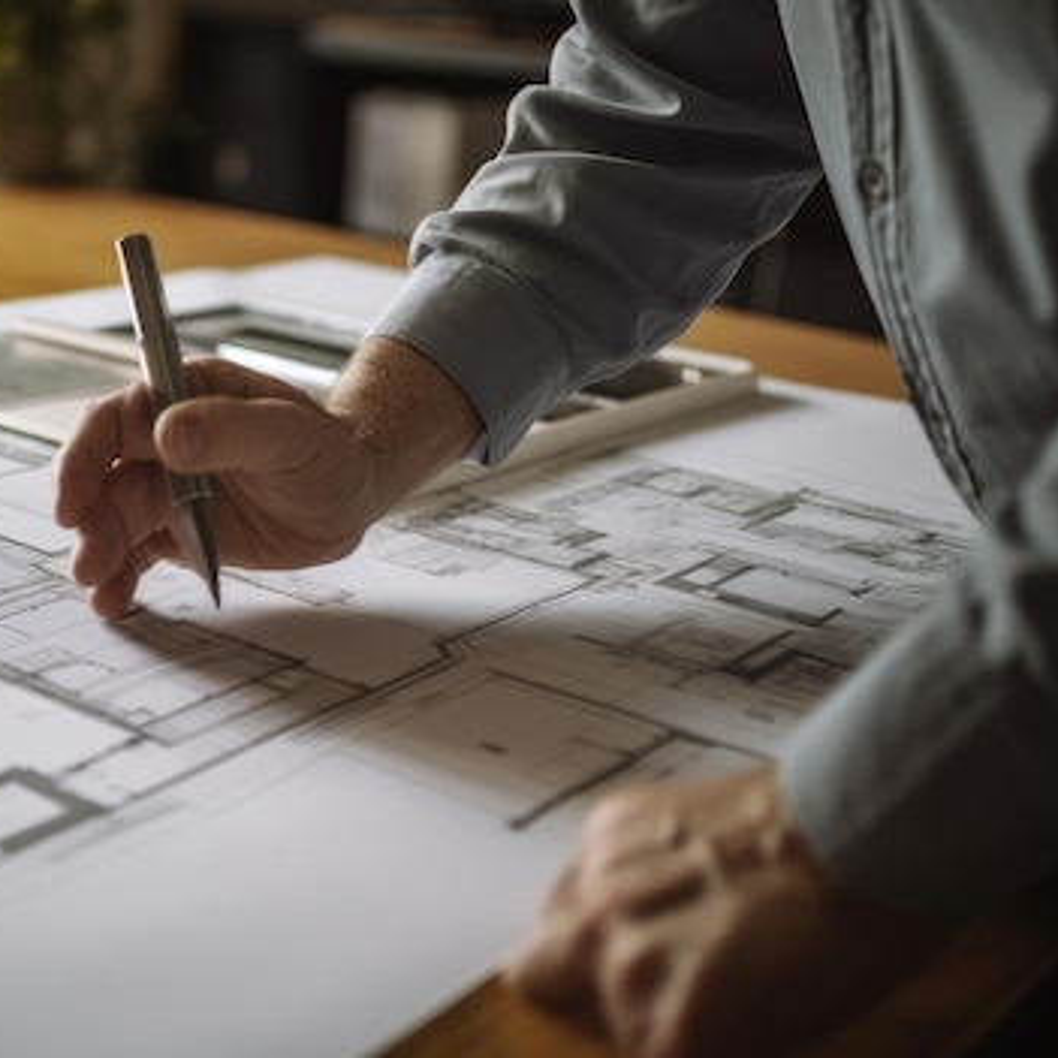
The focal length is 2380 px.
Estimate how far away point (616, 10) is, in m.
0.958
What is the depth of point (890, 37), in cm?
75.2
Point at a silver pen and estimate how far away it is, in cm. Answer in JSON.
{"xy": [164, 396], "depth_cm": 83.7}
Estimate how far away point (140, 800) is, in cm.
70.5
